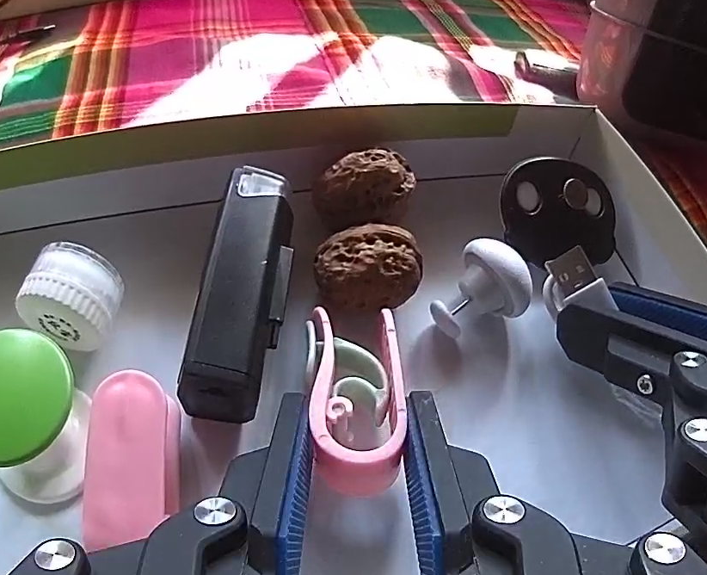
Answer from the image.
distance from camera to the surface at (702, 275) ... 15 cm
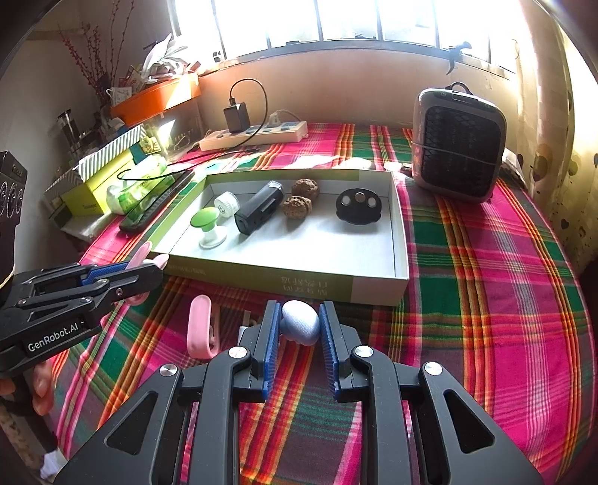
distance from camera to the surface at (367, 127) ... 45 cm
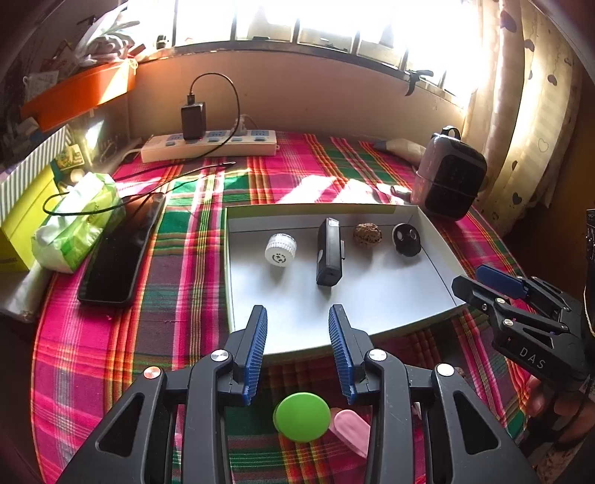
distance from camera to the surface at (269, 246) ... 20 cm
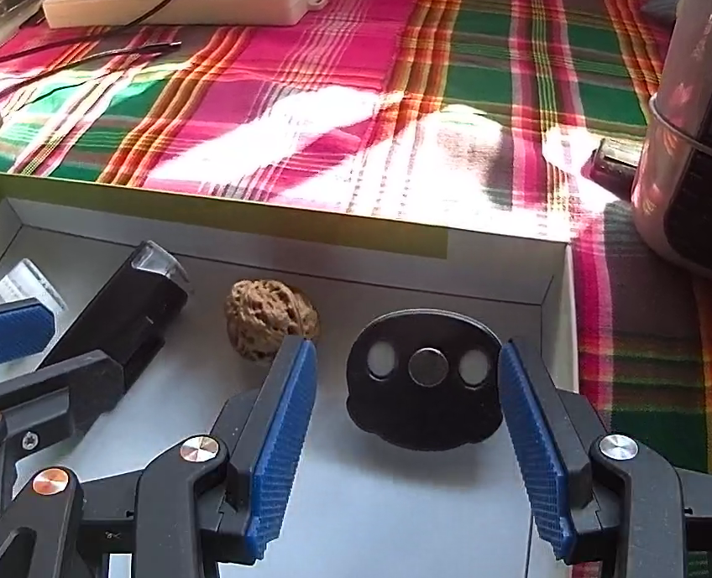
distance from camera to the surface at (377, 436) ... 15 cm
